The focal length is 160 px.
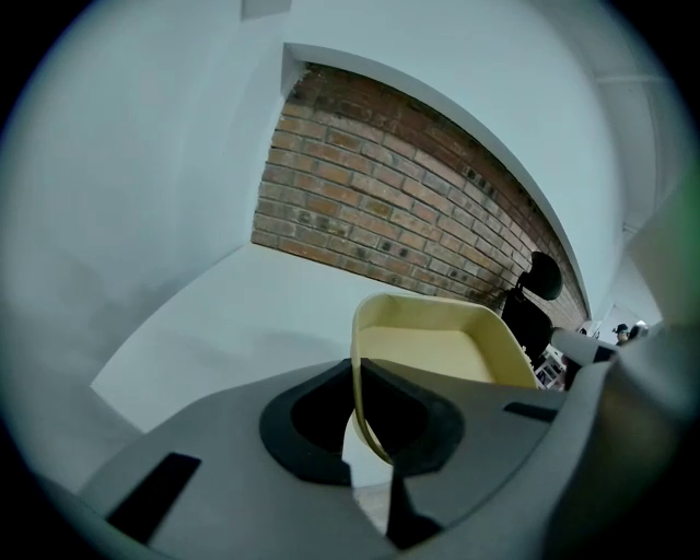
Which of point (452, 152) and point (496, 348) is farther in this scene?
point (452, 152)

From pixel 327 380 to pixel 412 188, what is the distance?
63.8cm

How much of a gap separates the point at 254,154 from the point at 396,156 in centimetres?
46.0

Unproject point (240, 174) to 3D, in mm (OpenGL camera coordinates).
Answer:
(-318, 300, -372)

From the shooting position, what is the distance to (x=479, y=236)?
0.63m

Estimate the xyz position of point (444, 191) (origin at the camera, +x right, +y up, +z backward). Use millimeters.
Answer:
(355, 335, -540)

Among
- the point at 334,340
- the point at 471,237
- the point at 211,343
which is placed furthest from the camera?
the point at 471,237

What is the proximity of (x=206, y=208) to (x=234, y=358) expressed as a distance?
1.182ft

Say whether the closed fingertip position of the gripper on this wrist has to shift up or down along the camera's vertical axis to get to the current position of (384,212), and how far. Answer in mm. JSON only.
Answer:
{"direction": "up", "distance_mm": 294}

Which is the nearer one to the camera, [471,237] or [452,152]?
[452,152]

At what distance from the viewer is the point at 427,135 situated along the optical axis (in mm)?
443

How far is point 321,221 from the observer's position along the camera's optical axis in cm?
56.3

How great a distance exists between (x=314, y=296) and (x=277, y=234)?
1.006 feet

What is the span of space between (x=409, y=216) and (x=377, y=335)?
0.55 m

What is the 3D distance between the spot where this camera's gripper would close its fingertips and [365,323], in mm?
39

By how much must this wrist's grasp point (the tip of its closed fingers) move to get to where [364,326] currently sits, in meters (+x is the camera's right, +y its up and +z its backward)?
(0.004, 0.010, -0.037)

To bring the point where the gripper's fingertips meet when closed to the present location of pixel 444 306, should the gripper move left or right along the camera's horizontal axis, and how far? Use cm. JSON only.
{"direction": "right", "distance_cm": 8.4}

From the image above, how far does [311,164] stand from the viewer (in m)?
0.47

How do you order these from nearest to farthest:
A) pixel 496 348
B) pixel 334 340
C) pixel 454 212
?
pixel 496 348, pixel 334 340, pixel 454 212

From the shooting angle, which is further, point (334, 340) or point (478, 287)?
point (478, 287)

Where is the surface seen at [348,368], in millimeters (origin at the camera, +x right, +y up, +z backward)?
(-2, -54, -93)

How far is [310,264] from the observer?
1.965 feet

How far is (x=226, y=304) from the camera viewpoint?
292 mm

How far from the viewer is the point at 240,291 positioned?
34.0 centimetres

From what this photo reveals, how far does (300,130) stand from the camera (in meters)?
0.42

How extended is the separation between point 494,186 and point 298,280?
0.88 m

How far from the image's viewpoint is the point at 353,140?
449mm
